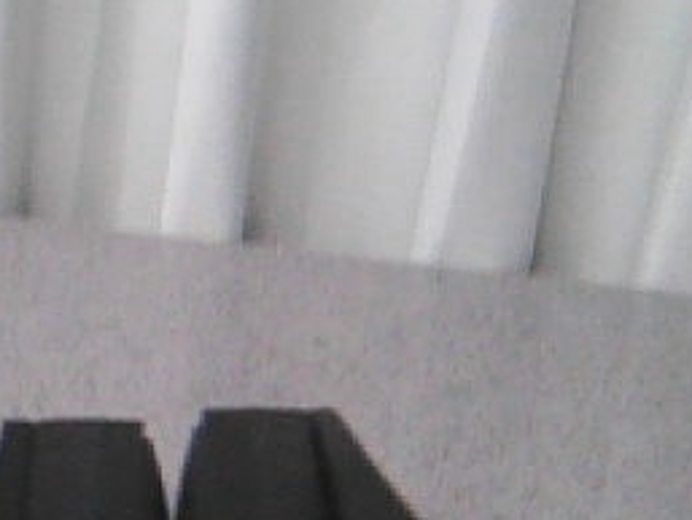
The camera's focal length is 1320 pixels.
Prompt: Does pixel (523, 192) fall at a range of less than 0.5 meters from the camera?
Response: no

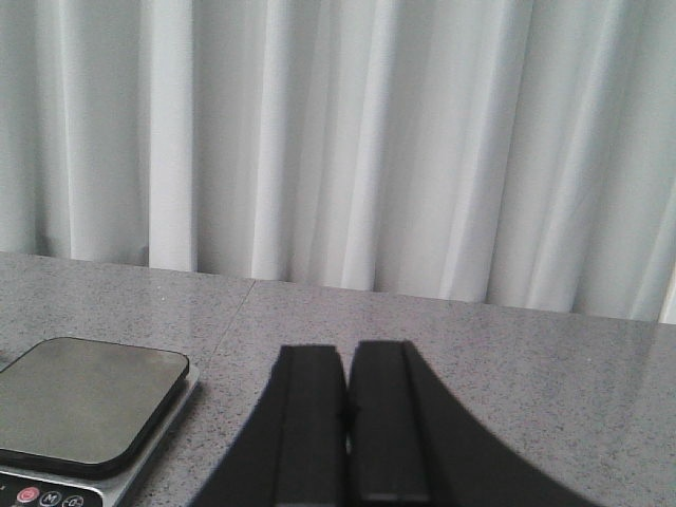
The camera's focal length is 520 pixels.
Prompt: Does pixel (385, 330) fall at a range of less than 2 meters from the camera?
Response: yes

